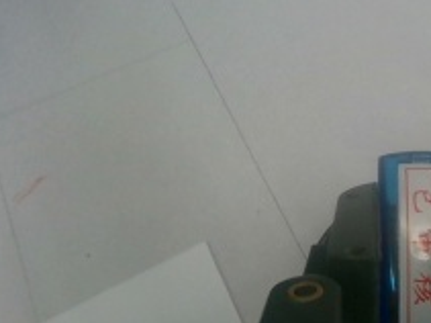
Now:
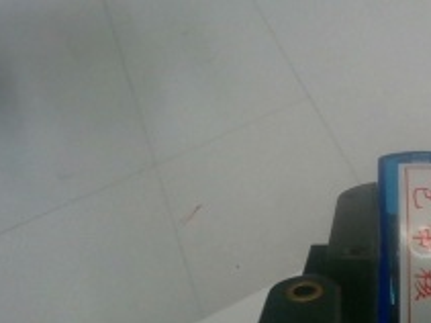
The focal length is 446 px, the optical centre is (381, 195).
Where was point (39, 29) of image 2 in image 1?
out of view
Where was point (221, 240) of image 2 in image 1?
[69, 221]
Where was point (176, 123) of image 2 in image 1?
[15, 69]
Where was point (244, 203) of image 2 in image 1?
[101, 174]
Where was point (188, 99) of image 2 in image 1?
[34, 37]
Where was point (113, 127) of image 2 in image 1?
out of view
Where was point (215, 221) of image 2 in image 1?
[62, 197]
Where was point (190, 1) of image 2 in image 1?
out of view
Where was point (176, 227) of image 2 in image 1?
[9, 205]
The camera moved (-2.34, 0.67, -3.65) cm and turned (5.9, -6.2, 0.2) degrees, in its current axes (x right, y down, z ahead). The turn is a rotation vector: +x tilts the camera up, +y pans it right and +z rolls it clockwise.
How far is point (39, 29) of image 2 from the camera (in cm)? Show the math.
Match in image 1: out of view, so can't triangulate
Estimated depth ≈ 30.3 cm
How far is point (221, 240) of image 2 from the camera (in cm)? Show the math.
Match in image 1: (69, 221)
Lens distortion: small
With the camera's turn undone = (69, 221) rotated by (-5.9, 6.2, -0.2) degrees = (133, 265)
Disparity in x = 133 - 221 = -88 px
Pixels from centre = 133 - 381 = -248 px
Depth = (focal length * move right - pixels from centre * move ahead) / disparity = (446 * (-2.34) - (-248) * (-3.65)) / (-88) = (-1043.64 - 905.2) / (-88) = -1948.84 / (-88) = 22.1 cm
